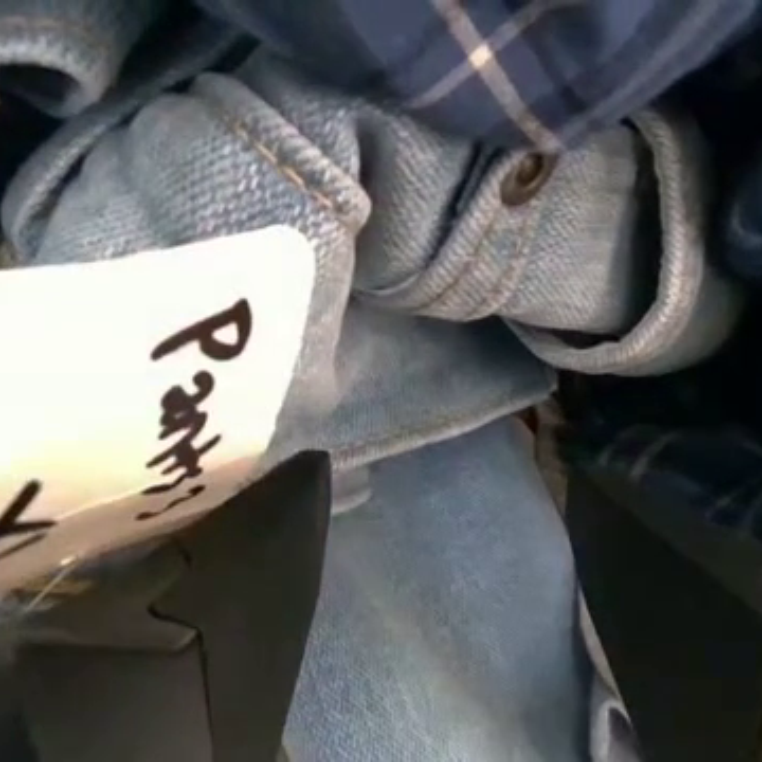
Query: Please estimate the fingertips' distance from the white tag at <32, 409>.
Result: About 6.8 cm from the white tag at <32, 409>.
